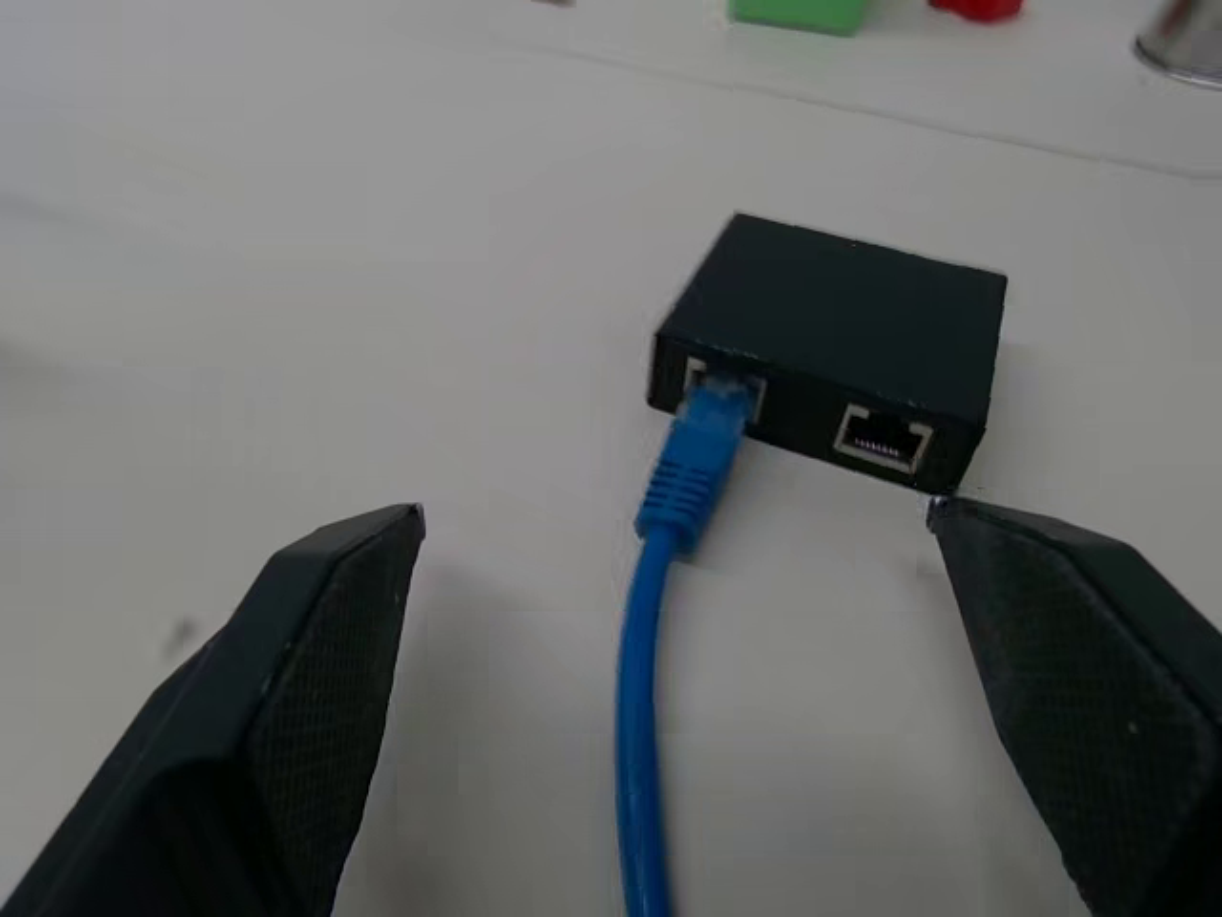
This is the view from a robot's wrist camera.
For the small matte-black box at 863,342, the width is 5.6 cm.
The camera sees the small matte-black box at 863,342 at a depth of 13.4 cm.
